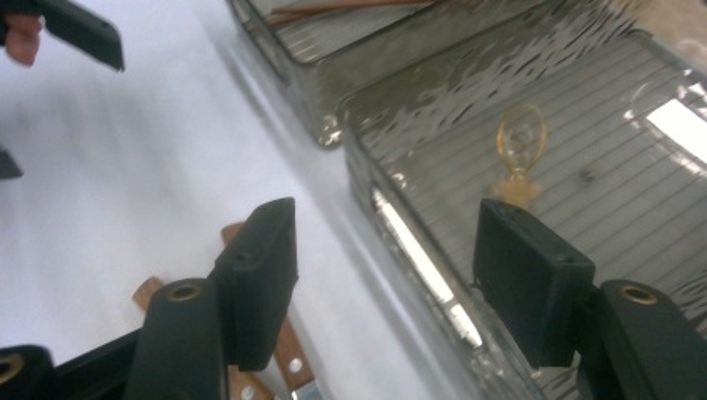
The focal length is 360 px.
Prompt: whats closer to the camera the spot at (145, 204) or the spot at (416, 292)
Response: The spot at (416, 292).

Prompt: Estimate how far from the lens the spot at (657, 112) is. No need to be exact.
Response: 241 millimeters.

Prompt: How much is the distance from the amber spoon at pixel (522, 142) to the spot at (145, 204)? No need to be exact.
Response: 249 millimeters.

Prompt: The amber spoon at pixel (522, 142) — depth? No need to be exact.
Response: 235 millimeters.

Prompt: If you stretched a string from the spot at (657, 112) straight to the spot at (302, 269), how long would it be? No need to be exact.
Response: 256 millimeters.

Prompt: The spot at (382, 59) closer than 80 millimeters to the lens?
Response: No.

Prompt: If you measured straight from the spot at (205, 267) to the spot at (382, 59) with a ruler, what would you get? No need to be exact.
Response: 158 millimeters.

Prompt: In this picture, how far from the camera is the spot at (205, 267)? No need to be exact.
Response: 216 millimeters.

